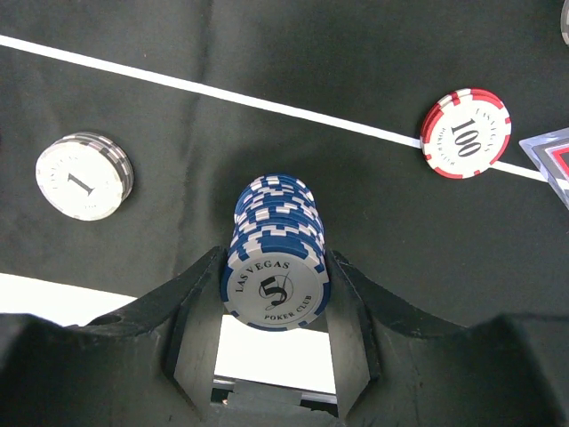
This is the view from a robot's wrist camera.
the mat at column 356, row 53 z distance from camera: 15.0 centimetres
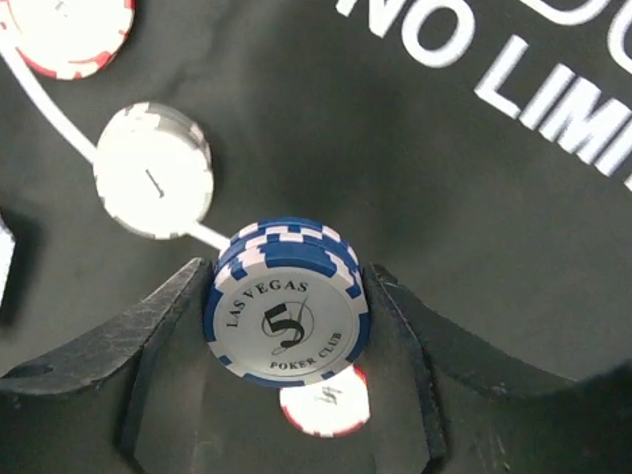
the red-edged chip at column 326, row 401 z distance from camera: 23.2 centimetres
